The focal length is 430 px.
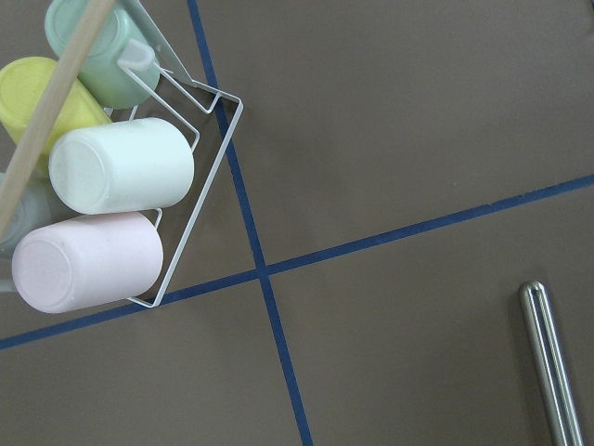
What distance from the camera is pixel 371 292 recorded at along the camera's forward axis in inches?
16.64

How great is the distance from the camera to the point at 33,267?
28.2 cm

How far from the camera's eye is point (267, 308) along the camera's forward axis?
42.7 centimetres

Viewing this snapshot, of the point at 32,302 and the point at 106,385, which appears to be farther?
the point at 106,385

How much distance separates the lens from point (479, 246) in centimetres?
42.1

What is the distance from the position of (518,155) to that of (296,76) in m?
0.24

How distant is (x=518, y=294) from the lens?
16.30 inches

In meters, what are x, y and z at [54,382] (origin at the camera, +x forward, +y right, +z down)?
(0.432, -0.244, 0.157)

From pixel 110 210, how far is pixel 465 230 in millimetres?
320

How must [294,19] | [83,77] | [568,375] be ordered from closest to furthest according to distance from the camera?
[83,77] → [568,375] → [294,19]

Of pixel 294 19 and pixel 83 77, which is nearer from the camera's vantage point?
pixel 83 77

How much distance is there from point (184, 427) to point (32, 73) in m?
0.33

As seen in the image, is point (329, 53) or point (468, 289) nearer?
point (468, 289)

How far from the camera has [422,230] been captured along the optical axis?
427 mm

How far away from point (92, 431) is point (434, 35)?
0.53 meters

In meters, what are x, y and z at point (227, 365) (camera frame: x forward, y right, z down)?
(0.423, -0.068, 0.137)

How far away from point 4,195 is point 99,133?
0.233 ft

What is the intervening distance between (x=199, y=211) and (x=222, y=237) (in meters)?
0.04

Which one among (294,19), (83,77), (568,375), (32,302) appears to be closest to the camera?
(32,302)

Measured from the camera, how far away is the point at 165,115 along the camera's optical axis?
45.5cm

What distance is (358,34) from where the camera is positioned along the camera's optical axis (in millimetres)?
451

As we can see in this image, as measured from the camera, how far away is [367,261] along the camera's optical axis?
426mm

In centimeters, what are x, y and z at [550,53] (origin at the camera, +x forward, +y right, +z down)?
(43.7, 25.8, -17.5)
